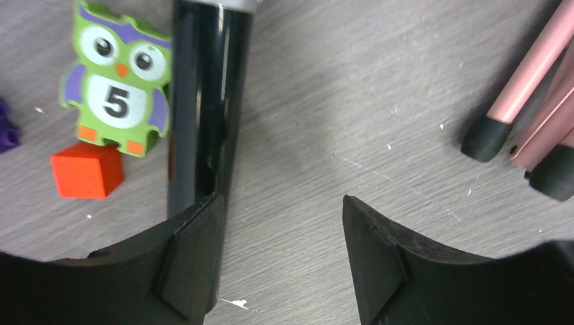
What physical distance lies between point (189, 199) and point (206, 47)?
0.077 meters

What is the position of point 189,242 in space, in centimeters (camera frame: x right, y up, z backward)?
(-3.3, -2.6, -9.8)

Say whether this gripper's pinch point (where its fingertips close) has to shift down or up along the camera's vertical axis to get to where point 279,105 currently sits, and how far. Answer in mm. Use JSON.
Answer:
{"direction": "up", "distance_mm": 52}

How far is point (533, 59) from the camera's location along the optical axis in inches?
6.05

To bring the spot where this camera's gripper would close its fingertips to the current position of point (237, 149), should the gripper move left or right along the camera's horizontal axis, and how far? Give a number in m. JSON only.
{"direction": "left", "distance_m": 0.028}

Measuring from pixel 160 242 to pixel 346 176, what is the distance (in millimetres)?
134

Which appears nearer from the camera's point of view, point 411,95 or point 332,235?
point 411,95

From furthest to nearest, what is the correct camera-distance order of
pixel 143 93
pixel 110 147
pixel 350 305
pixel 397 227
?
pixel 350 305 > pixel 110 147 > pixel 143 93 > pixel 397 227

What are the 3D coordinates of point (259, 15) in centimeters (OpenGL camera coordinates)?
(-1.4, 7.9, -15.3)

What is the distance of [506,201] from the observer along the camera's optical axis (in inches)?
8.15

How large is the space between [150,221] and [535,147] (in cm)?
23.3

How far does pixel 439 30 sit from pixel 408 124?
0.054m

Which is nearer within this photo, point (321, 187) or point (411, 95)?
point (411, 95)

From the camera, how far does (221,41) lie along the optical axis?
12.3 centimetres

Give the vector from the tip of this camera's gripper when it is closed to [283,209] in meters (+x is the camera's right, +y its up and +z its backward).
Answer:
(0.000, -0.013, -0.052)

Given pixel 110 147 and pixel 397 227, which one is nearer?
pixel 397 227

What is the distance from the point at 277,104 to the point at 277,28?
41 millimetres

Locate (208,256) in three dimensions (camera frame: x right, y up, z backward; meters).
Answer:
(-0.033, -0.038, -0.122)

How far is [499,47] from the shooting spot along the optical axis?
165mm

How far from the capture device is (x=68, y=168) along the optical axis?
0.156 m

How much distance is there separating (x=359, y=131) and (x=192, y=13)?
0.367ft

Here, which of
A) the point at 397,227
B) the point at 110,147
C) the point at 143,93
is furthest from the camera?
the point at 110,147

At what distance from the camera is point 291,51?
0.161m

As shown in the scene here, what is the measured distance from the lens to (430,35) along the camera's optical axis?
161mm

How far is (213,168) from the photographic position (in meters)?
0.150

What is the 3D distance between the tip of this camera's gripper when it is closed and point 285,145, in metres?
0.045

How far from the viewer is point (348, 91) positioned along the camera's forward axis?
0.171 m
